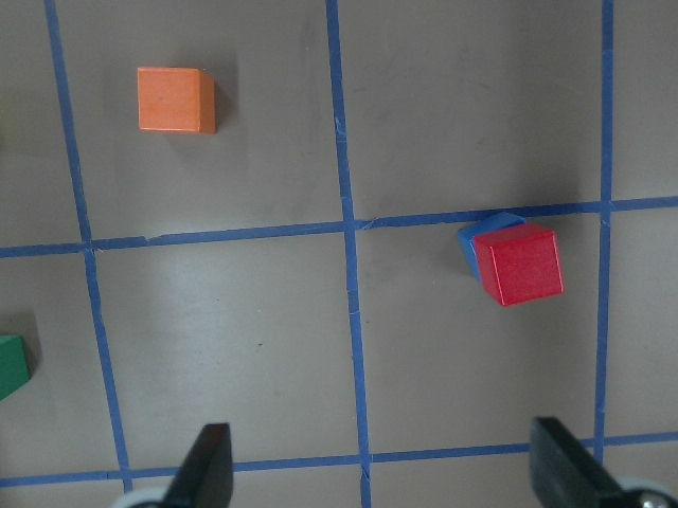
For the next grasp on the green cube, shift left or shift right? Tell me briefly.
My answer: left.

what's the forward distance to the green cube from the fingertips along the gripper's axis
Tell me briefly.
The green cube: 29.4 cm.

